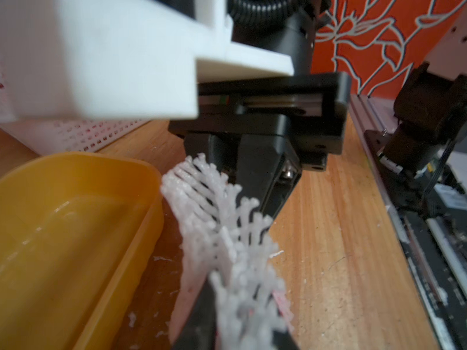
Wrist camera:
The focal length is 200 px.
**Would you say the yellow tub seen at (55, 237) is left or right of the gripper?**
Left.

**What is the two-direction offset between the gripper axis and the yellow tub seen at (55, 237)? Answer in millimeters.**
Left by 199 millimeters, down by 73 millimeters.

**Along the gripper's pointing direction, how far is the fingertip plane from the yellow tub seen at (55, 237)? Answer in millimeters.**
99 millimeters.

